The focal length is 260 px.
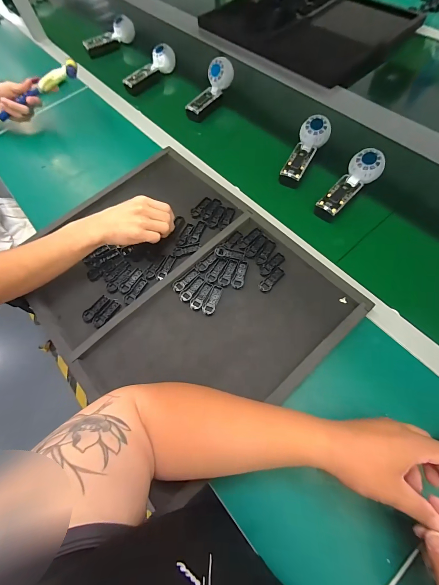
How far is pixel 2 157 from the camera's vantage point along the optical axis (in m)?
0.691

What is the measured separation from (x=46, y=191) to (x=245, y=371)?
619 millimetres

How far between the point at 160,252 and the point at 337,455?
41.6 cm

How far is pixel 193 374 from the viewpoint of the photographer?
1.377ft

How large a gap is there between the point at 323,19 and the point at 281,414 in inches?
45.40

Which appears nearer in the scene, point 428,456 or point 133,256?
point 428,456

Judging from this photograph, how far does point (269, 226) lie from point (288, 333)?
213mm

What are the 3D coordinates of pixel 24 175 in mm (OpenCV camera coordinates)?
(-482, -291, 654)

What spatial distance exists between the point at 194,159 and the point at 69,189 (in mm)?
311

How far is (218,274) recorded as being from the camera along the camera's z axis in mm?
481

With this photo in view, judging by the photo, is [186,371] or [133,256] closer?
[186,371]

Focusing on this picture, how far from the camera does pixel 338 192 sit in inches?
20.68

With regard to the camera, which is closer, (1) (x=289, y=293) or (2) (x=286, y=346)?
(2) (x=286, y=346)

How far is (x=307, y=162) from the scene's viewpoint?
0.569 metres

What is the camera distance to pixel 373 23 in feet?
2.552

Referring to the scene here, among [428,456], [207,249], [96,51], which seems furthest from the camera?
[96,51]

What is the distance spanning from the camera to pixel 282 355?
40.7 centimetres

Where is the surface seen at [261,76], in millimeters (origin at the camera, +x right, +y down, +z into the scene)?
(118, -604, 738)

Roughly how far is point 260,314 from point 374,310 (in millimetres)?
186

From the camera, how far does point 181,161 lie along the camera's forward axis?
59.5 centimetres

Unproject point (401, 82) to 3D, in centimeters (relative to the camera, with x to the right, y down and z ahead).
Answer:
(80.9, -93.7, 117.9)

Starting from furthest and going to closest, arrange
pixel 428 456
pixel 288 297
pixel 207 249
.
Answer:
pixel 207 249, pixel 288 297, pixel 428 456

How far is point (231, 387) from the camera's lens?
0.400 metres
